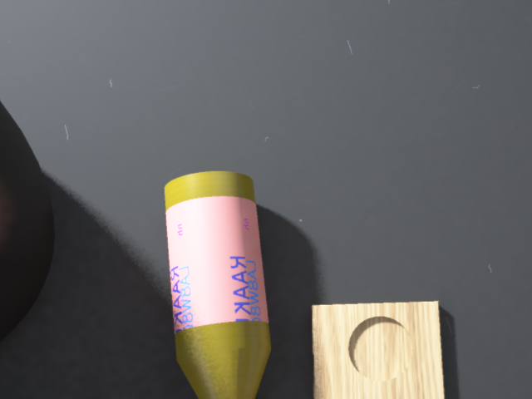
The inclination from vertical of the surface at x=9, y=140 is 2 degrees.
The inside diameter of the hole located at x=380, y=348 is 37mm.
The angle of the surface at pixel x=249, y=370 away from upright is 38 degrees.
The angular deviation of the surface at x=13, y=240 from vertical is 4 degrees.
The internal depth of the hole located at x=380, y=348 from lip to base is 3mm.
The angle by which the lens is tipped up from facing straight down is 18 degrees.
